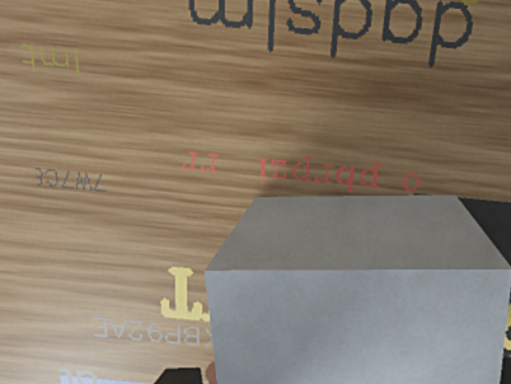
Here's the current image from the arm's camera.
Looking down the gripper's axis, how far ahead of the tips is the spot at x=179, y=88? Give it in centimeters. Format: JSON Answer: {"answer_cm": 2.8}
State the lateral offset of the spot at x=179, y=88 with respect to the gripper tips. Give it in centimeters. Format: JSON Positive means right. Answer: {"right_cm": -3.6}
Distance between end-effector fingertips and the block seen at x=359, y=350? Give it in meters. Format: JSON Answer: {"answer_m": 0.030}
